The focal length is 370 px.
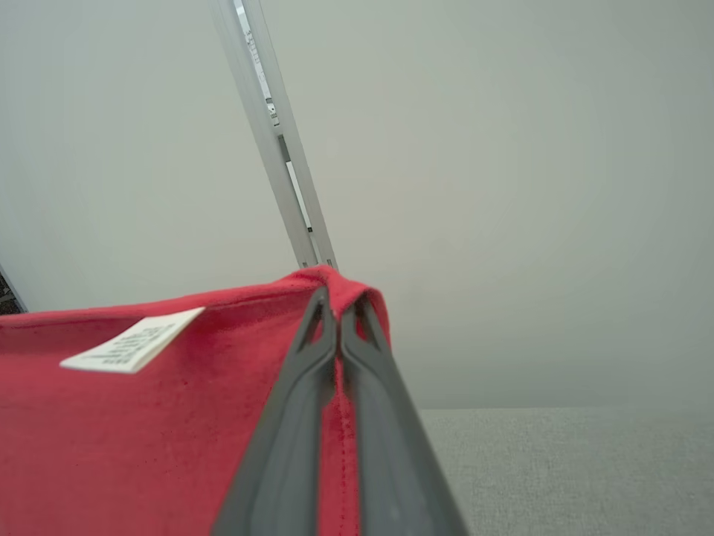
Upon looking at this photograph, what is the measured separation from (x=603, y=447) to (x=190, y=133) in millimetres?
769

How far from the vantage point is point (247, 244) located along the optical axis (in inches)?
28.88

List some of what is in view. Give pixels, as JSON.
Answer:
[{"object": "white label", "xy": [134, 345]}]

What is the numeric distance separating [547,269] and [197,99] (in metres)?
0.68

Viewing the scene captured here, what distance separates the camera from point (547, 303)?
0.65 m

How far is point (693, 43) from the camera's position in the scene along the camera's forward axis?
18.98 inches

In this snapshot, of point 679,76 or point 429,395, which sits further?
point 429,395

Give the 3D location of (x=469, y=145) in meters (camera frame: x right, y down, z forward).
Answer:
(0.174, -0.189, 0.583)

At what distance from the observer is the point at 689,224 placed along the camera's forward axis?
0.56m

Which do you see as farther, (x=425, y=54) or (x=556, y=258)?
(x=556, y=258)

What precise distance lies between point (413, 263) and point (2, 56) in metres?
0.96

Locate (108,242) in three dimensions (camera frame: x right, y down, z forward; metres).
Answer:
(-0.580, -0.060, 0.811)

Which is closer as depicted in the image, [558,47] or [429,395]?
[558,47]

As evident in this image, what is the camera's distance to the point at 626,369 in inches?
26.36

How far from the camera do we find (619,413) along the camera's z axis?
43.0cm

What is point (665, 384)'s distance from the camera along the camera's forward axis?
66.5cm

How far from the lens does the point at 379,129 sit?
0.60 meters

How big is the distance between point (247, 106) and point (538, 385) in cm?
73.9
